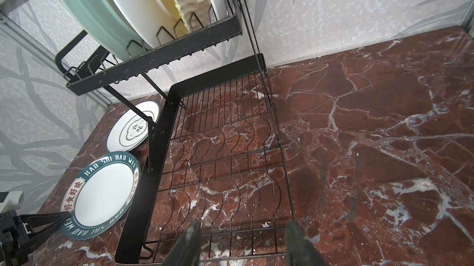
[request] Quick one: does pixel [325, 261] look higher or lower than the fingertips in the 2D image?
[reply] In the 2D image, pixel [325, 261] appears lower than the fingertips.
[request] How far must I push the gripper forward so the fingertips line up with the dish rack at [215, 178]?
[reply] 231 mm or so.
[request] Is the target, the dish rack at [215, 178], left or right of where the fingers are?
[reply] Left!
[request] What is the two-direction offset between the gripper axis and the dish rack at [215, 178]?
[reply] Move the gripper 60 mm to the left and 172 mm down.
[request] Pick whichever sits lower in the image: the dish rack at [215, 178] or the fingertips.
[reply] In the image, the fingertips appear lower than the dish rack at [215, 178].
